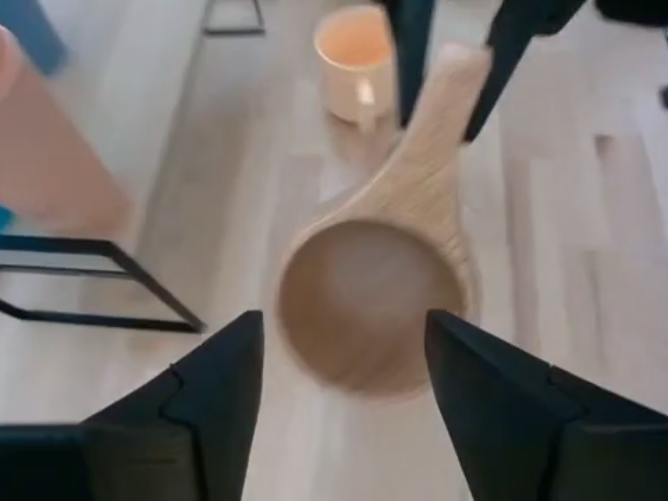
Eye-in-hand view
Give the depth of the spot at pixel (150, 340) relative to the camera.
(A) 22 cm (B) 42 cm
(B)
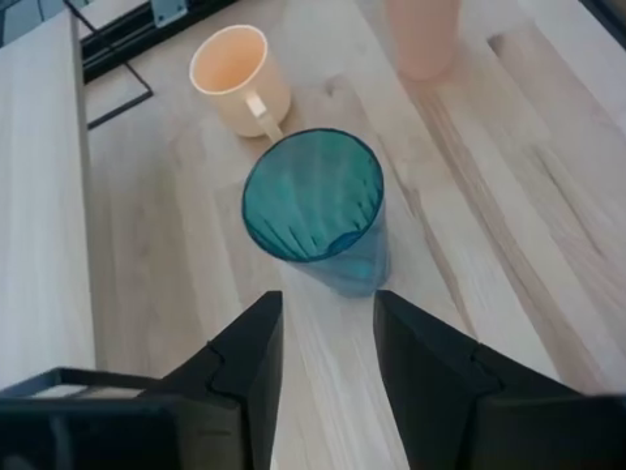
Give the depth of the spot at pixel (331, 166) relative to the camera.
(A) 50 cm (B) 29 cm (C) 87 cm
(B)
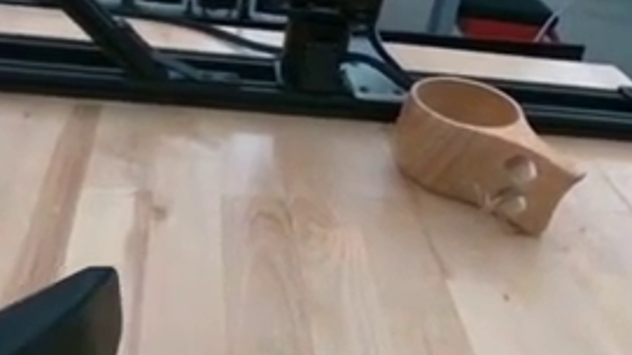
Give the depth of the spot at pixel (355, 276) relative to the camera.
(A) 15 cm (B) 26 cm (C) 47 cm (D) 8 cm
(C)
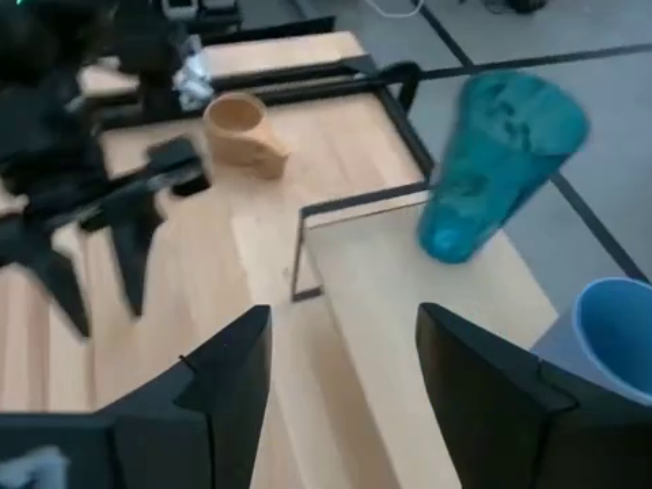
Give the depth of the spot at pixel (409, 102) relative to the camera.
(A) 294 cm (B) 81 cm (C) 154 cm (D) 562 cm
(B)
